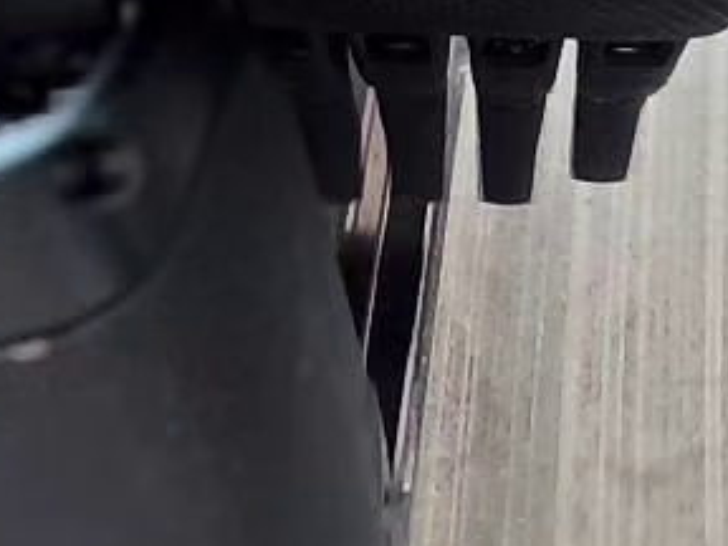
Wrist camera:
Measured point to point, the surface at (625, 208) and the surface at (436, 163) are 51.4 centimetres apart.
The actual distance between the surface at (580, 410) and the surface at (658, 61) is close to 52.3 centimetres.
Out of the surface at (243, 395) and the surface at (580, 410), the one further from the camera is the surface at (580, 410).
In this image, the depth of the surface at (312, 117) is roughly 12.7 centimetres.
In the real scene, the surface at (145, 87) and the surface at (312, 117) are separated by 8.1 centimetres, point to point.
